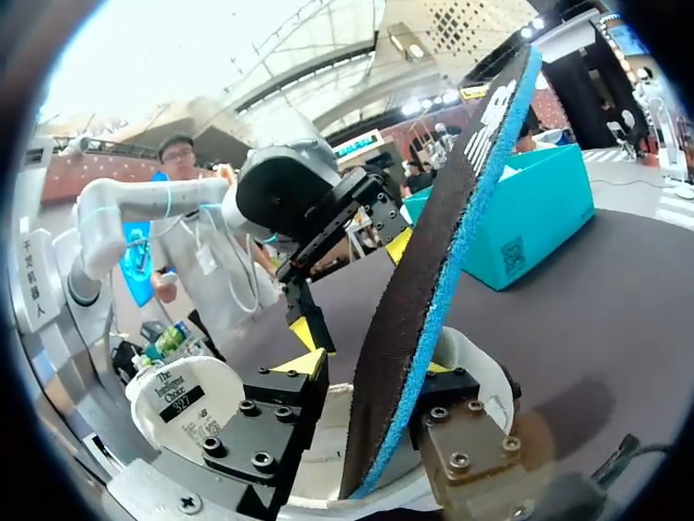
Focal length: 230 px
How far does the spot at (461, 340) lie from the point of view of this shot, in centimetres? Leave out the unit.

10

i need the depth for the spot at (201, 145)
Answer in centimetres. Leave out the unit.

418

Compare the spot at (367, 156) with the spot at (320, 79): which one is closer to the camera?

spot at (320, 79)

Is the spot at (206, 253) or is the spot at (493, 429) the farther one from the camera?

spot at (206, 253)

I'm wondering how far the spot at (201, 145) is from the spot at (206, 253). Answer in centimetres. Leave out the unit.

577

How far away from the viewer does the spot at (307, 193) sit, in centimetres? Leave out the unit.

18

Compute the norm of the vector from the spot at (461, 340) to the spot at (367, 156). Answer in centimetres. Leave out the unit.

716

